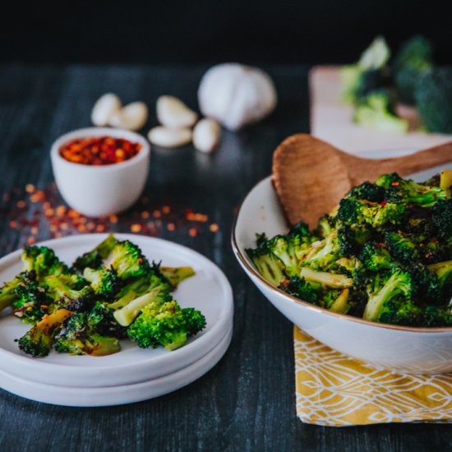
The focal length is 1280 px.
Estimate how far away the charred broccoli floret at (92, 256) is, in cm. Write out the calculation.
Edges: (75, 271), (117, 240)
True span ≈ 3.1 cm
Apparent span = √((117 − 75)² + (271 − 240)²) = 52 px
Depth = focal length × true span ÷ apparent span = 1280 × 3.1 ÷ 52 = 76.3 cm
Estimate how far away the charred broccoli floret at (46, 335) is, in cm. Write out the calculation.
Edges: (23, 352), (72, 312)
True span ≈ 3.4 cm
Apparent span = √((72 − 23)² + (352 − 312)²) = 63 px
Depth = focal length × true span ÷ apparent span = 1280 × 3.4 ÷ 63 = 69.1 cm
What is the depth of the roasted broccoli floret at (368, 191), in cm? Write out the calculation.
Edges: (349, 191), (385, 197)
True span ≈ 2.1 cm
Apparent span = √((385 − 349)² + (197 − 191)²) = 36 px
Depth = focal length × true span ÷ apparent span = 1280 × 2.1 ÷ 36 = 74.7 cm
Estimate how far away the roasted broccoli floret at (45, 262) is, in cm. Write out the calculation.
Edges: (23, 269), (69, 269)
True span ≈ 2.7 cm
Apparent span = 69 − 23 = 46 px
Depth = focal length × true span ÷ apparent span = 1280 × 2.7 ÷ 46 = 75.1 cm
